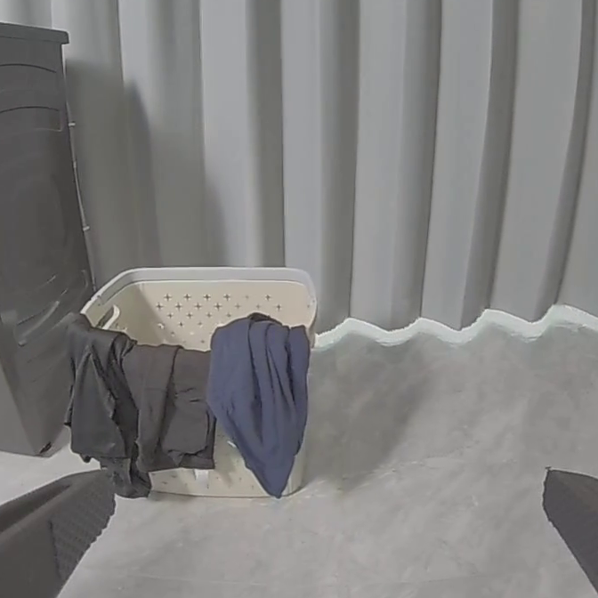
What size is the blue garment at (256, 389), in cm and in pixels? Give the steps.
Actual size ≈ 22.5 cm
Opposite edges: (253, 473), (260, 315)
Size in pixels = sqrt((260 - 253)^2 + (473 - 315)^2) = 158 px
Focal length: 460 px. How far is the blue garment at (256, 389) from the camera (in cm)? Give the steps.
Distance from the camera = focal length * actual size / size in pixels = 460 * 22.5 / 158 = 65.5 cm
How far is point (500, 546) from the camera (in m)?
0.652
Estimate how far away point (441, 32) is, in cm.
109.0
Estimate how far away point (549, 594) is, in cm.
55.5
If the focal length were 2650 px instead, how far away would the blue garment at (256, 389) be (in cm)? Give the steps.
Distance from the camera = focal length * actual size / size in pixels = 2650 * 22.5 / 158 = 377.4 cm
